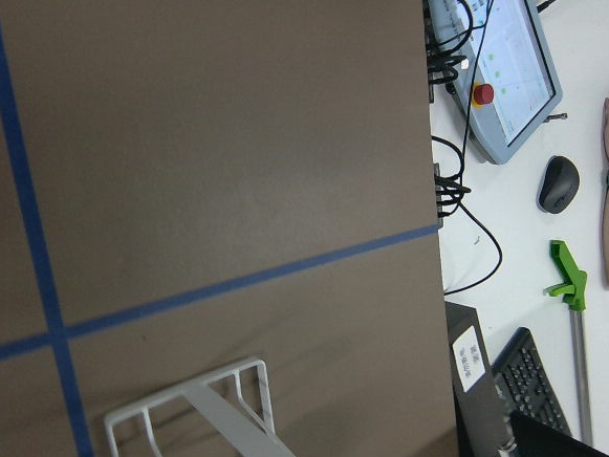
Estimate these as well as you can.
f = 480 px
Q: 20 centimeters: is pixel x=268, y=312 farther than that from the camera? Yes or no?
A: Yes
Q: How far does pixel x=268, y=312 sit from pixel x=594, y=362? Reply in plain English.
A: Best guess: 89.5 centimeters.
Q: How do pixel x=237, y=342 and pixel x=594, y=362 compare, which is closer to the camera? Reply in plain English.
A: Pixel x=237, y=342, by the look of it.
Q: What depth does the camera see pixel x=404, y=371 at? Reply in plain English.
A: 54.1 centimeters.
Q: Please tell me the depth of pixel x=589, y=362 as seen from the camera. Reply in plain English.
A: 100.5 centimeters.
Q: What's the distance to pixel x=486, y=313 from the camera position? Reply in plain English.
A: I'd say 78.8 centimeters.
